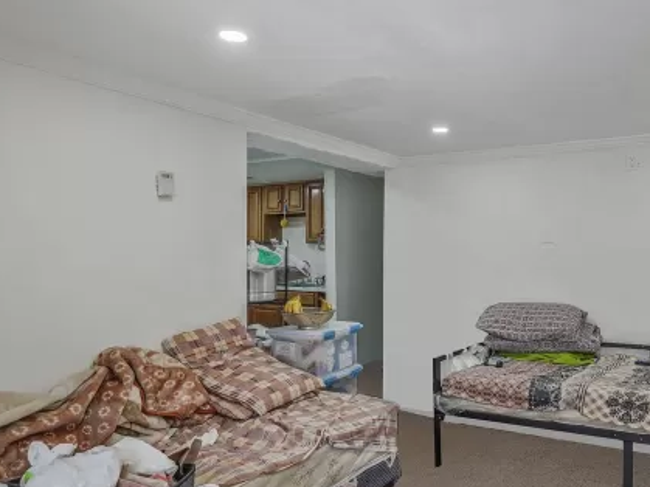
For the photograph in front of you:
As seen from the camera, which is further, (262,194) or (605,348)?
(262,194)

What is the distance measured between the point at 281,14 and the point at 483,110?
162 cm

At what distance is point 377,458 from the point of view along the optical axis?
264cm

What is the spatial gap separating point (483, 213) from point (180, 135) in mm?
2448

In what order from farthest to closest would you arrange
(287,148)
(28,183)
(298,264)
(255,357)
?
(298,264)
(287,148)
(255,357)
(28,183)

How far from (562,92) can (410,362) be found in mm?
2843

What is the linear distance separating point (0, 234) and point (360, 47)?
174 centimetres

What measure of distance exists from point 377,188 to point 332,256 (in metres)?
1.18

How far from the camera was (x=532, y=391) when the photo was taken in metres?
3.20

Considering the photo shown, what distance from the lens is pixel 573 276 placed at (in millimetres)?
4133

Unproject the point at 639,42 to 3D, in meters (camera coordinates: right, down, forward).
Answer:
(1.31, -0.84, 2.22)

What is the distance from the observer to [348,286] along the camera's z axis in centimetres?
622

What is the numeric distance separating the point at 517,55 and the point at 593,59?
0.36m

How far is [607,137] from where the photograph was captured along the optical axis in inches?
155

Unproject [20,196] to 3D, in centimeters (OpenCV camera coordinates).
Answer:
(-131, -20, 278)

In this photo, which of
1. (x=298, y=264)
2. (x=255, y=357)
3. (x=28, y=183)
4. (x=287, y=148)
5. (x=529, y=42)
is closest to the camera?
(x=529, y=42)

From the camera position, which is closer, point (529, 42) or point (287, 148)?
point (529, 42)

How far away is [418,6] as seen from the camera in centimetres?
207

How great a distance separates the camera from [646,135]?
12.4 ft

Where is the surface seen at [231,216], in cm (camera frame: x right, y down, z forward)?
(-56, -17, 374)

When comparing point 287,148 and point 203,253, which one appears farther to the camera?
point 287,148

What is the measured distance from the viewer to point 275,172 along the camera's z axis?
677 cm

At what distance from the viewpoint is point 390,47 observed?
246cm
